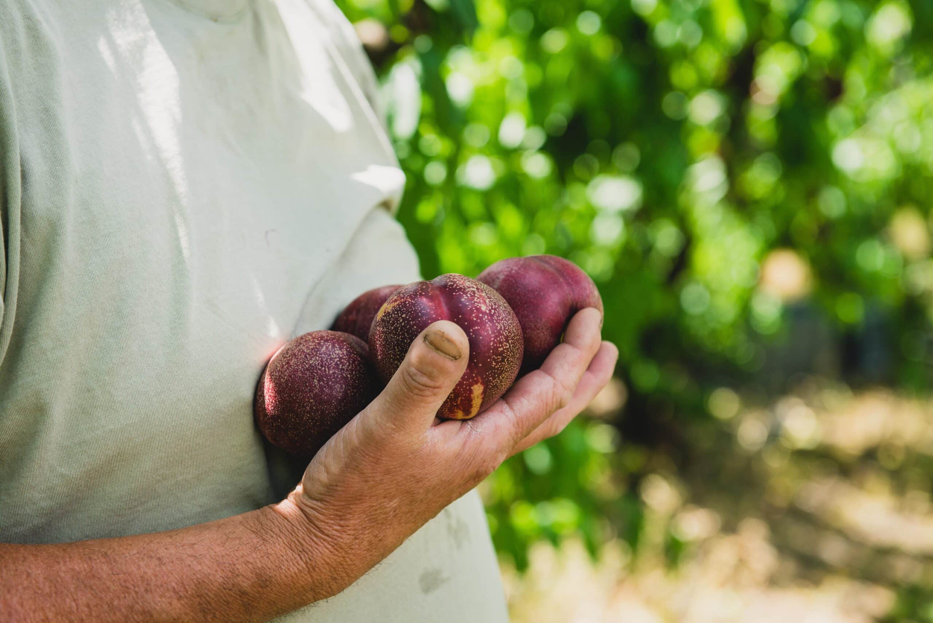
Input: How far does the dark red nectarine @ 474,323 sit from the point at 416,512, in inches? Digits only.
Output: 3.5
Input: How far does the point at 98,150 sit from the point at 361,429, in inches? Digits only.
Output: 6.2
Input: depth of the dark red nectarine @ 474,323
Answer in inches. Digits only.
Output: 18.1
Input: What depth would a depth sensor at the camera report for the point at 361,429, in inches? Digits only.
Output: 16.3
